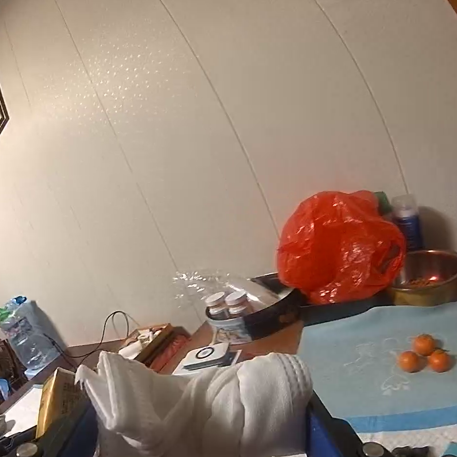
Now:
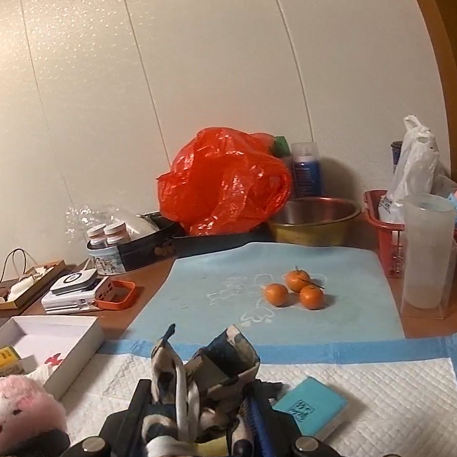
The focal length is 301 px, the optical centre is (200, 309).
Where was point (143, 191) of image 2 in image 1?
[251, 252]
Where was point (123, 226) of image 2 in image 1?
[244, 297]
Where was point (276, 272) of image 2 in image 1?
[400, 335]
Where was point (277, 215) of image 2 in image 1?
[395, 278]
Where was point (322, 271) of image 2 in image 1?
[441, 331]
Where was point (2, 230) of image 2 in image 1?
[99, 293]
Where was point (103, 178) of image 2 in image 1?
[207, 242]
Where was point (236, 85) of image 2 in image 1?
[329, 141]
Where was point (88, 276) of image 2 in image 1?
[222, 351]
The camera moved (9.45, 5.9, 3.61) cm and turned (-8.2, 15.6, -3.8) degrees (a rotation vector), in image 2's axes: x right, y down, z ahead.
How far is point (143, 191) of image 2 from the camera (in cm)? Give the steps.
Match in image 1: (251, 252)
Lens distortion: too large to triangulate
Depth ≈ 83.0 cm
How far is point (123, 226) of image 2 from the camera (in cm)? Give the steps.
Match in image 1: (244, 297)
Lens distortion: too large to triangulate
Depth ≈ 64.5 cm
